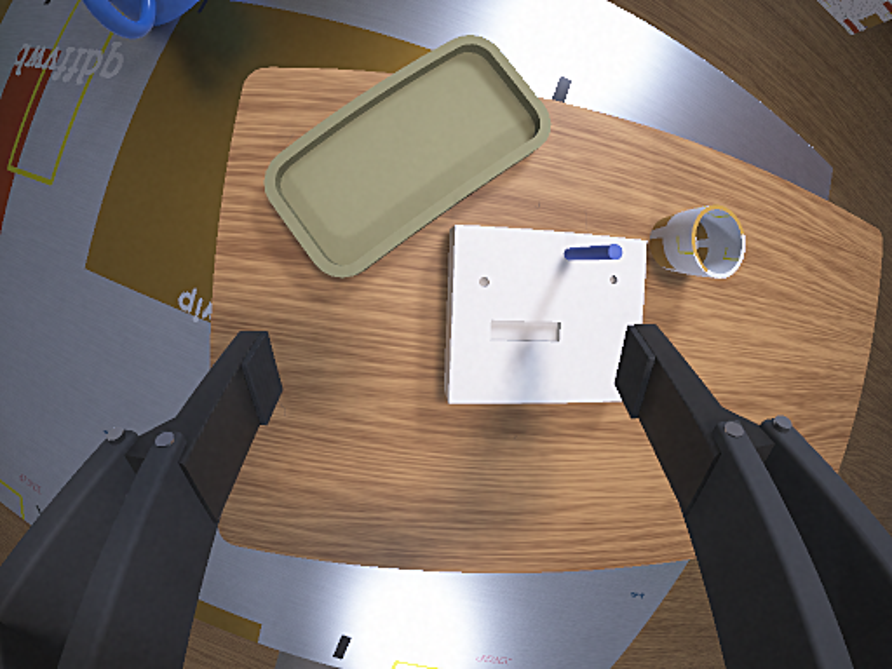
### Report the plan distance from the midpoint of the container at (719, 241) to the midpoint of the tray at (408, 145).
157 millimeters

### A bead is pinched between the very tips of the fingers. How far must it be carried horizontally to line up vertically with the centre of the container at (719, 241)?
147 millimeters

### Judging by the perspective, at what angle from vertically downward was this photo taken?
10°

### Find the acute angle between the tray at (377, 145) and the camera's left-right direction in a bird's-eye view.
36°

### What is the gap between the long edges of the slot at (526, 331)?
10 millimeters

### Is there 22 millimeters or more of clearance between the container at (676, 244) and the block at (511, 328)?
no

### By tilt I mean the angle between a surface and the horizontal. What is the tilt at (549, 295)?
0°

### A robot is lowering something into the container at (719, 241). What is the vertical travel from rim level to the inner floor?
38 millimeters

